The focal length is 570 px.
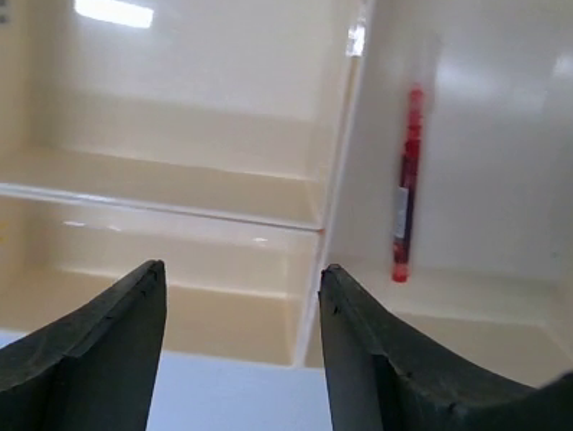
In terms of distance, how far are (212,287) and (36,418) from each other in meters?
0.274

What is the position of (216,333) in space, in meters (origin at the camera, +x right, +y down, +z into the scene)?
(-0.037, 0.062, 0.298)

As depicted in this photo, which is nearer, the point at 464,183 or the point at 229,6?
the point at 229,6

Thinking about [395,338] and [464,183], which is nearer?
[395,338]

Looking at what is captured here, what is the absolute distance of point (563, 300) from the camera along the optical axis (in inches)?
13.54

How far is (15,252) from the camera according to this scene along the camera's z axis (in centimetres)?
31.0

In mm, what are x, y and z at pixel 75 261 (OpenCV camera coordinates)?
(-125, 27, 331)

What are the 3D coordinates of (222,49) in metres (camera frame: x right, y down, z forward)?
(-0.034, -0.087, 0.295)

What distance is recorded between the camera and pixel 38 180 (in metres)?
0.257

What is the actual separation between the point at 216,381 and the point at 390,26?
24.0 cm

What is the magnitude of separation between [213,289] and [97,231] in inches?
3.01

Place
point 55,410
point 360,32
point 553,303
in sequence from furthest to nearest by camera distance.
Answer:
point 553,303 → point 360,32 → point 55,410

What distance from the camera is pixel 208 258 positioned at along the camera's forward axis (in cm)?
33.4

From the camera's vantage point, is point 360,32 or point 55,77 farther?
point 55,77

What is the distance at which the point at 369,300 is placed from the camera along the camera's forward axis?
0.115m

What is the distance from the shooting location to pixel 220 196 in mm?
275

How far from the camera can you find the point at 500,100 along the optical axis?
310 mm

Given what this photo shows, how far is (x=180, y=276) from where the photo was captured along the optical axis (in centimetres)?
33.7

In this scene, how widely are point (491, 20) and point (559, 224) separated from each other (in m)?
0.126

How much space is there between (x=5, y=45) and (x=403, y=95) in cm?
20.4

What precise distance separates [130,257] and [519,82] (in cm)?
23.9

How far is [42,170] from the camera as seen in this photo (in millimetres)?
271

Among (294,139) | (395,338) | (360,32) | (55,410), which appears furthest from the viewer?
(294,139)
